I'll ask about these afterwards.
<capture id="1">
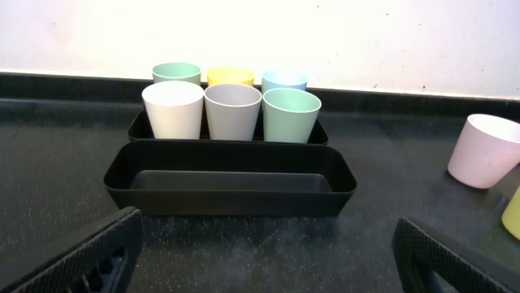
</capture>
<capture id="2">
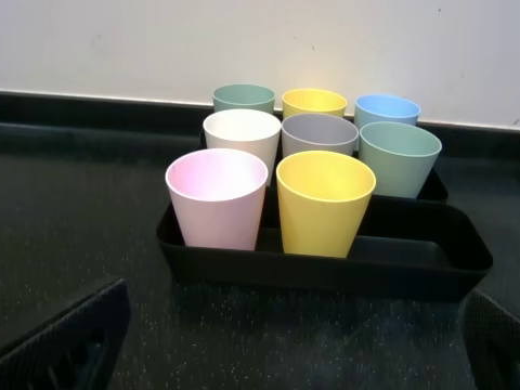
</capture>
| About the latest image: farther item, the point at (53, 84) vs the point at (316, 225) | The point at (53, 84) |
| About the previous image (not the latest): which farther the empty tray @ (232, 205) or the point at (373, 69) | The point at (373, 69) |
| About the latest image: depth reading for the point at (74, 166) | 44.0 cm |
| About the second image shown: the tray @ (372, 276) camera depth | 26.9 cm |
